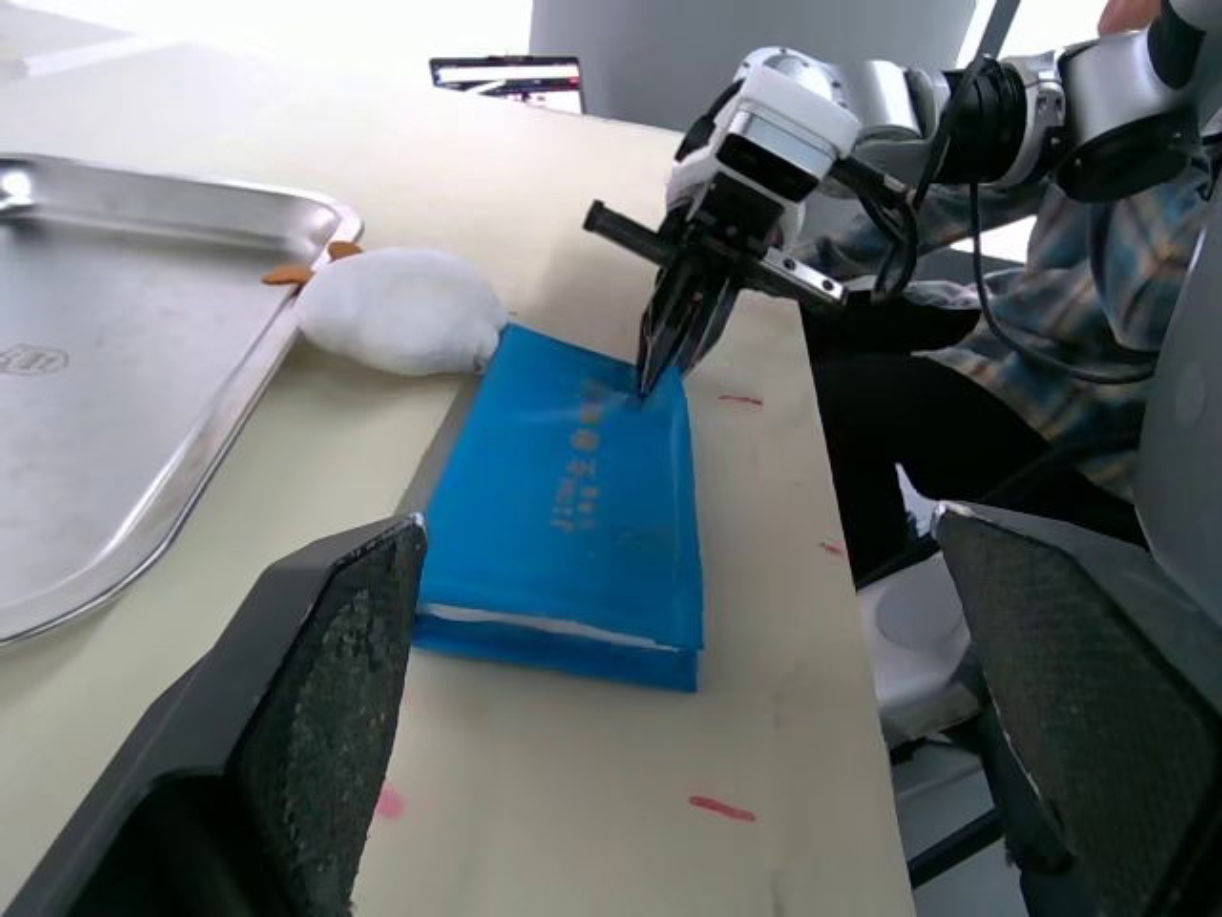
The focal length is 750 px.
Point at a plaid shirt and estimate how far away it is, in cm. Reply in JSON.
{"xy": [1093, 295], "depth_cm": 82.6}
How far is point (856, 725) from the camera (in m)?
0.209
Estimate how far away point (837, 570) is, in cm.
25.8
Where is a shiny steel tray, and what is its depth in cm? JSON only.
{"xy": [146, 339], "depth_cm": 31.1}
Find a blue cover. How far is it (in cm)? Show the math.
Location: (562, 511)
Edge pixels: (440, 483), (695, 523)
Span in the image = sqrt((695 - 440)**2 + (523 - 483)**2) = 258 px
True span ~ 8.1 cm
Depth = focal length * true span / span in the image = 750 * 8.1 / 258 = 23.5 cm
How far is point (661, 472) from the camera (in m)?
0.259
